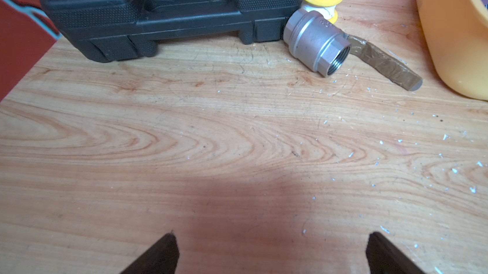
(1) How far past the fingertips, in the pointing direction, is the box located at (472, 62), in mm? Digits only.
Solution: 122
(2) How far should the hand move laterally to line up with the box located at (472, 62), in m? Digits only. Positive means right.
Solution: 0.183
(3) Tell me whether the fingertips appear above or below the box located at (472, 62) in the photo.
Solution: below
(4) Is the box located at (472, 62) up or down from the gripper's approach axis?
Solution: up
